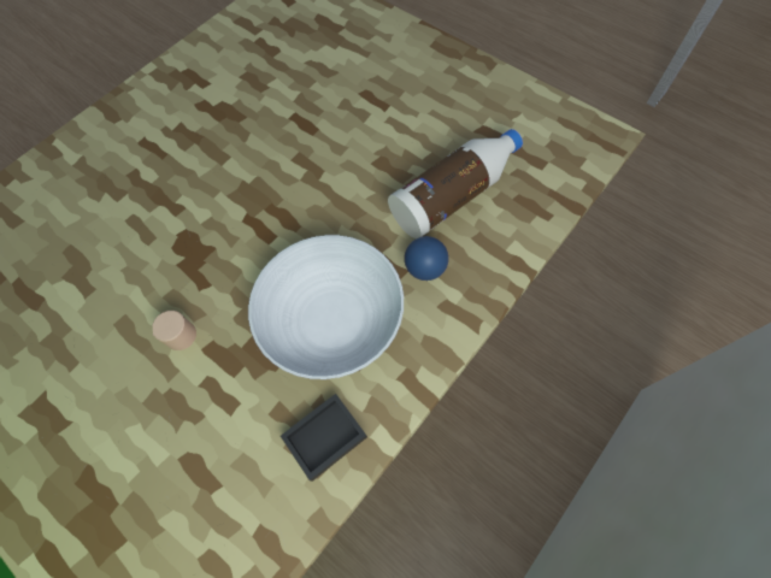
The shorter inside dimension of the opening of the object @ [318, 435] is 0.048 m.
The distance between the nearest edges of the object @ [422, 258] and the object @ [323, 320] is 0.028 m.
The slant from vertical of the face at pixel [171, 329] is 89 degrees.
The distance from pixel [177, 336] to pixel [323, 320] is 0.174 m.
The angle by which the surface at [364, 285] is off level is 40 degrees.
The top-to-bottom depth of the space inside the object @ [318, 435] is 0.013 m.
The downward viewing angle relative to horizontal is 65 degrees.
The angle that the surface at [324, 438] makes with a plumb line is 90 degrees.
